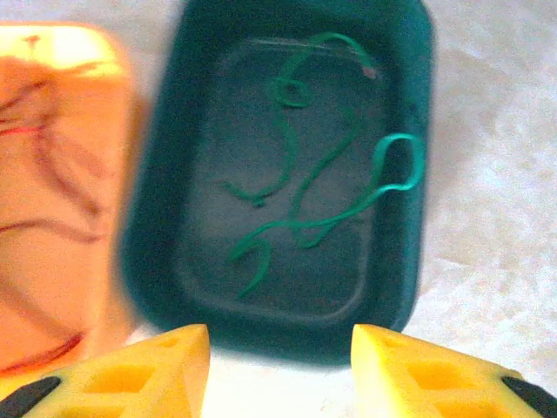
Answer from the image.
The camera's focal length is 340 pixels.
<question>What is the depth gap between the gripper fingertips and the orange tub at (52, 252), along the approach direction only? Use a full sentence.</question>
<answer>Counting only the direction the gripper points, the orange tub at (52, 252) is ahead of the jaw tips by 0.146 meters.</answer>
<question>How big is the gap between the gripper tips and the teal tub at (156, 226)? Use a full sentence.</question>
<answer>From the end effector fingertips to the teal tub at (156, 226) it is 0.139 meters.</answer>
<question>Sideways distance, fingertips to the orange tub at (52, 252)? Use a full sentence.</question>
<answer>For the fingers to line up with the orange tub at (52, 252), the hand should shift 0.168 meters left.</answer>
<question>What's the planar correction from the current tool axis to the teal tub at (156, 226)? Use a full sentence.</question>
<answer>Aligning the claw with the teal tub at (156, 226) in the gripper's frame takes 0.074 meters left and 0.025 meters down.</answer>
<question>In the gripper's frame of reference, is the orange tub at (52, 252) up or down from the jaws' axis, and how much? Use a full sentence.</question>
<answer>The TCP, moving up or down in the tool frame to center on the orange tub at (52, 252), needs to go 0.064 meters down.</answer>
